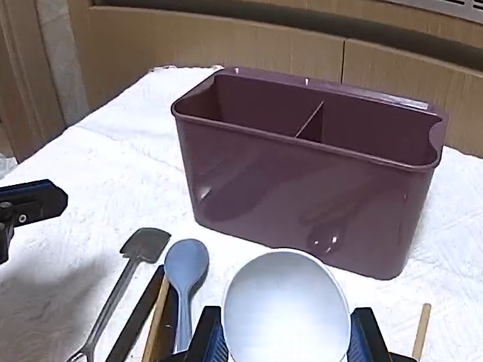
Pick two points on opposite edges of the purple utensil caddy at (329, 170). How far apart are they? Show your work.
True size ~ 17.7 cm
Edges: (177, 129), (425, 197)
Size in the image = sqrt((425 - 177)**2 + (197 - 129)**2) = 257 px
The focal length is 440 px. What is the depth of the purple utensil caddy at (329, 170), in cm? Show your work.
Depth = focal length * true size / size in the image = 440 * 17.7 / 257 = 30.3 cm
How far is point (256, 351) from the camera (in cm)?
12.7
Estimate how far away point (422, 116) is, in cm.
30.7
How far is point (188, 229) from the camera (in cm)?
36.4
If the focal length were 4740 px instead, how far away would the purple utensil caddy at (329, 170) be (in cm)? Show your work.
Depth = focal length * true size / size in the image = 4740 * 17.7 / 257 = 326.5 cm
